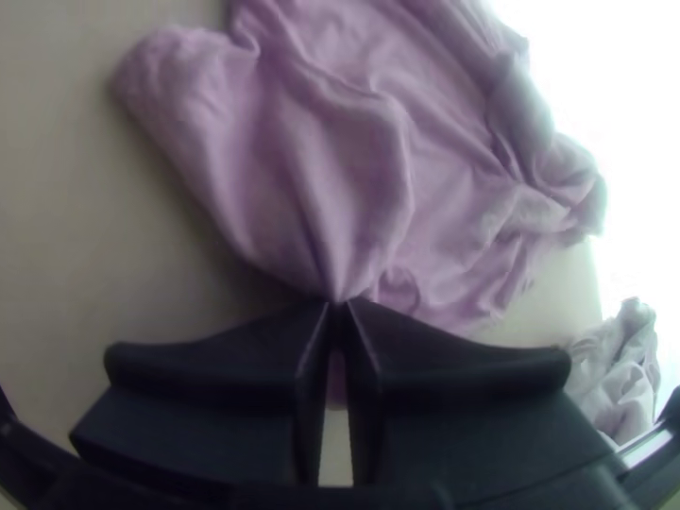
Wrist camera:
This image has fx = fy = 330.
Input: depth from camera for point <510, 153>
(Unit: metres)
Output: 0.182 m
Input: Say the depth of point <369, 144>. (Unit: metres)
Output: 0.128 m
Input: Please tell me the depth of point <502, 123> as seen from the camera. (Unit: metres)
Output: 0.184 m
Input: what depth is point <579, 365> at
(Unit: metres)
Output: 0.198 m
Input: Which one is farther, camera-wise: point <458, 194> or point <276, 141>?
Output: point <458, 194>
Input: Find the depth of point <481, 162>. (Unit: metres)
Output: 0.170 m
